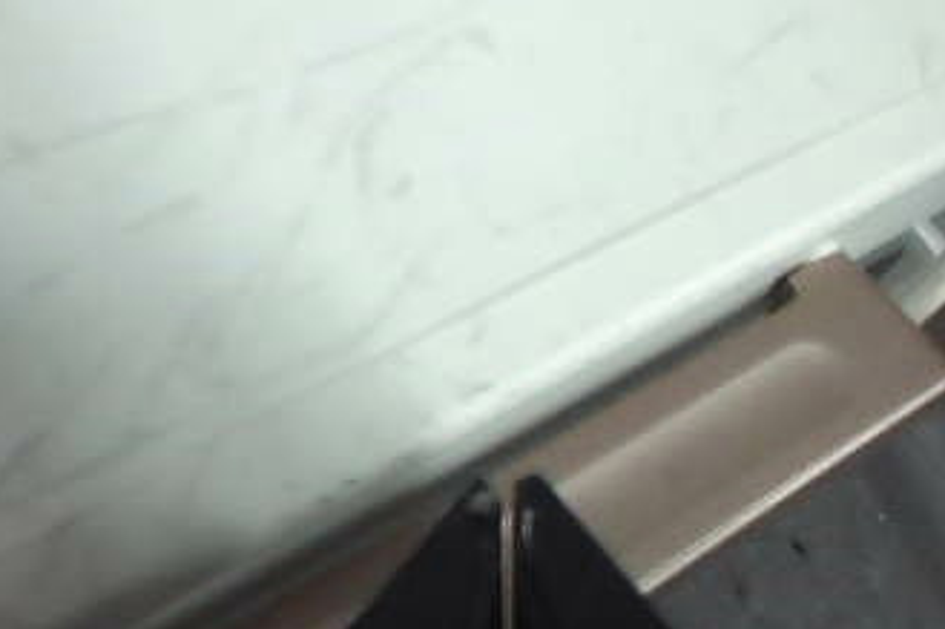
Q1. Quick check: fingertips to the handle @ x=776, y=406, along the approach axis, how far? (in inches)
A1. About 1.8 in.

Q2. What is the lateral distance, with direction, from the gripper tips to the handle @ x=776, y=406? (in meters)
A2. 0.037 m to the right.

